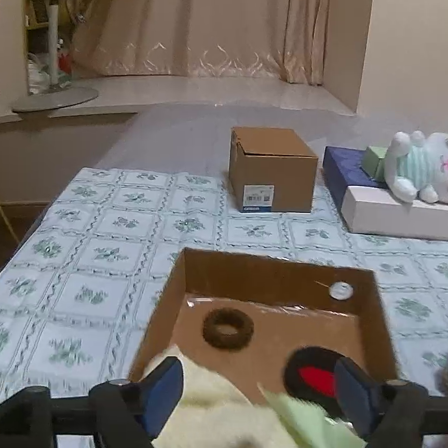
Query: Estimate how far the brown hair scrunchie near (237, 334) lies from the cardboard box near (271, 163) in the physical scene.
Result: 0.310 meters
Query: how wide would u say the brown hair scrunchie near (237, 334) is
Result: 0.051 meters
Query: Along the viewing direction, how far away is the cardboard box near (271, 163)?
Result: 0.588 meters
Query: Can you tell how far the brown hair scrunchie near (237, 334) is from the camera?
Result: 0.385 meters
